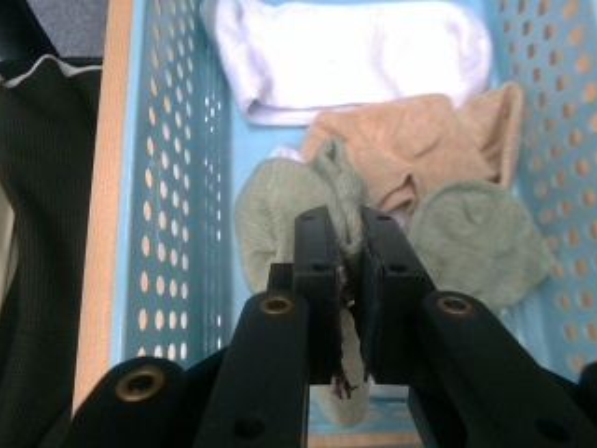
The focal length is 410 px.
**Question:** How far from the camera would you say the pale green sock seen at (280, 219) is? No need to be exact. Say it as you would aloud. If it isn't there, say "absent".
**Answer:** eleven centimetres

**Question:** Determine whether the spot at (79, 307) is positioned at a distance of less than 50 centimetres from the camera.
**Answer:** yep

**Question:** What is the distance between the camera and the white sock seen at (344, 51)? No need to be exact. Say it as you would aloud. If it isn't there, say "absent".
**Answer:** twenty-five centimetres

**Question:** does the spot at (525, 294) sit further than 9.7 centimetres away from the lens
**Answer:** yep

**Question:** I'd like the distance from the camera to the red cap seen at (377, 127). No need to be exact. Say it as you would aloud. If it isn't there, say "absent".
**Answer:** absent

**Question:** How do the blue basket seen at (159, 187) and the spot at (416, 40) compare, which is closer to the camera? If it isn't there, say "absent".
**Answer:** the blue basket seen at (159, 187)

